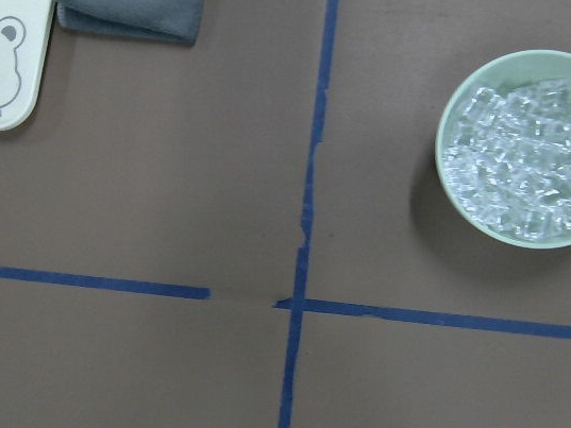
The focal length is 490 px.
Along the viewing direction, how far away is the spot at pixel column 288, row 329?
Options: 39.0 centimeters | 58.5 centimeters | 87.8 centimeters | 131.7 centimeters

39.0 centimeters

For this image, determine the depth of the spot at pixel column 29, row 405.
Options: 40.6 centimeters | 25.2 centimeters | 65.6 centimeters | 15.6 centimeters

40.6 centimeters

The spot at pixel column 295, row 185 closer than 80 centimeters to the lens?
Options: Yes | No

Yes

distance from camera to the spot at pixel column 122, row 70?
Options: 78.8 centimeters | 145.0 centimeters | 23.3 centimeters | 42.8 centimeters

42.8 centimeters

